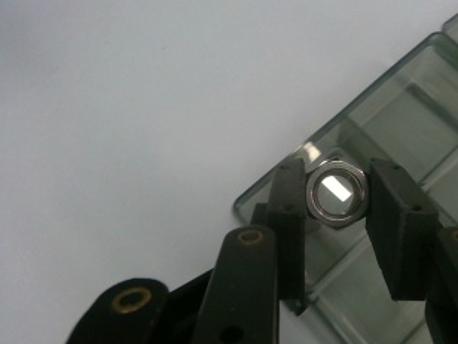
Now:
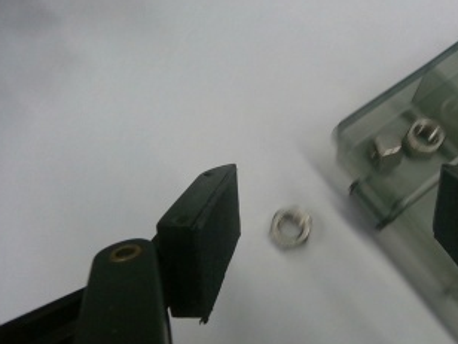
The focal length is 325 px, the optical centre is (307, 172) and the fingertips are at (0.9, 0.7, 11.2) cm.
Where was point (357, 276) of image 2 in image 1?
out of view
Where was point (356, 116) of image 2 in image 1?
[253, 191]
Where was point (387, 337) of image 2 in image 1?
out of view
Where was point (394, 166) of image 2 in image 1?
[316, 228]
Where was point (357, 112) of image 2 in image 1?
[255, 185]
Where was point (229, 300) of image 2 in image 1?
out of view
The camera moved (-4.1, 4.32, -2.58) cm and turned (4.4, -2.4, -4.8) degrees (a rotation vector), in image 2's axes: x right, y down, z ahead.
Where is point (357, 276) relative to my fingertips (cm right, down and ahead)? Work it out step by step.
Match in image 1: out of view, so can't triangulate
Depth ≈ 17.4 cm
Right of the camera = (x − centre x) × depth / focal length = (357 − 307) × 17.4 / 325 = 2.7 cm
Down from the camera = (y − centre y) × depth / focal length = (276 − 172) × 17.4 / 325 = 5.6 cm
Offset = (right, down, depth) − fingertips = (2.7, 5.6, 17.4) − (0.9, 0.7, 11.2) = (1.8, 4.9, 6.2) cm
Would closing now pinch that exact spot? no
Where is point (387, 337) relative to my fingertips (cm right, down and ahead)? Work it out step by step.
Match in image 1: out of view, so can't triangulate
Depth ≈ 16.4 cm
Right of the camera = (x − centre x) × depth / focal length = (387 − 307) × 16.4 / 325 = 4.0 cm
Down from the camera = (y − centre y) × depth / focal length = (337 − 172) × 16.4 / 325 = 8.3 cm
Offset = (right, down, depth) − fingertips = (4.0, 8.3, 16.4) − (0.9, 0.7, 11.2) = (3.1, 7.6, 5.2) cm
Would closing now pinch that exact spot? no
